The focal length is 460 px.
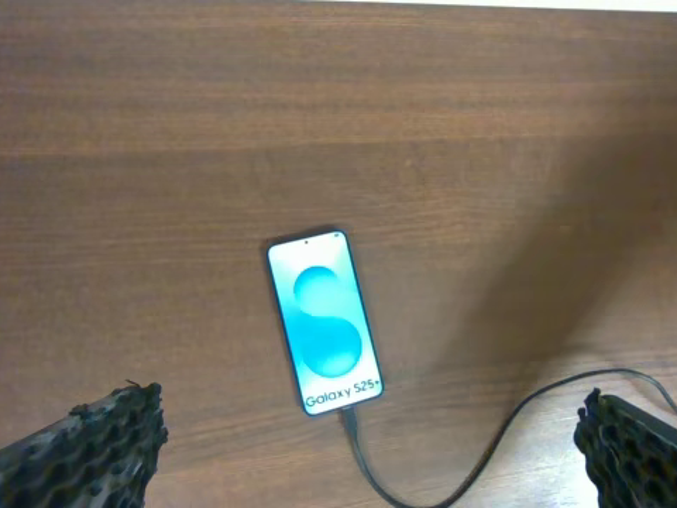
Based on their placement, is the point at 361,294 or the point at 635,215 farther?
the point at 635,215

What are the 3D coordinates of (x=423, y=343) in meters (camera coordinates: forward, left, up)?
(0.437, -0.083, -0.086)

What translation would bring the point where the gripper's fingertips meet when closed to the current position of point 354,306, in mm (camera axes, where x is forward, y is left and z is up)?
(331, -8, -15)

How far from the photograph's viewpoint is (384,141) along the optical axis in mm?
454

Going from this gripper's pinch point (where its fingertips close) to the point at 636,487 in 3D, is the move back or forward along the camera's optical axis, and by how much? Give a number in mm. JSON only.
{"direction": "back", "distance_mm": 18}

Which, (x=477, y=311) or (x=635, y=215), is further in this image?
(x=635, y=215)

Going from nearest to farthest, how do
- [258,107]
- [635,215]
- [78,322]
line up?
[78,322] < [258,107] < [635,215]

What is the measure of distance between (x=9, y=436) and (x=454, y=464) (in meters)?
0.382

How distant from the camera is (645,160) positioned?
487 mm

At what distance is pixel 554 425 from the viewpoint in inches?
17.45

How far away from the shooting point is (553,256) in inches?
18.18

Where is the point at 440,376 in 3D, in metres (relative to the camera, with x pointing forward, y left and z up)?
(0.435, -0.099, -0.118)

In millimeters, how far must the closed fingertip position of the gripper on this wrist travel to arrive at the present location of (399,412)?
356

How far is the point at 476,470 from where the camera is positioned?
430 mm

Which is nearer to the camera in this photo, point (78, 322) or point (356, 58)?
point (78, 322)

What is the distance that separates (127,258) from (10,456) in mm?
374

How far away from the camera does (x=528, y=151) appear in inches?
18.55

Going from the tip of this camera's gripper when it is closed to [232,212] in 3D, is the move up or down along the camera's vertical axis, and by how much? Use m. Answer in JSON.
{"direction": "up", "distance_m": 0.072}

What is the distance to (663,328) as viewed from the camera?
46.8 cm

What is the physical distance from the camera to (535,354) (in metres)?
0.448

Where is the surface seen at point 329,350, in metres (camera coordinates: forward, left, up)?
(0.418, 0.007, -0.087)

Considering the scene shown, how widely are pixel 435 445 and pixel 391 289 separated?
0.153 metres

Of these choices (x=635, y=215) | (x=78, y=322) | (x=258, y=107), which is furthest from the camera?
(x=635, y=215)

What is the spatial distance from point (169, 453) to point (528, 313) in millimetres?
358

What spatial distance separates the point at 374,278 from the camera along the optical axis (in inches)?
17.26

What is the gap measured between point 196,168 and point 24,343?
0.663 ft

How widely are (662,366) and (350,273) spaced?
14.04 inches
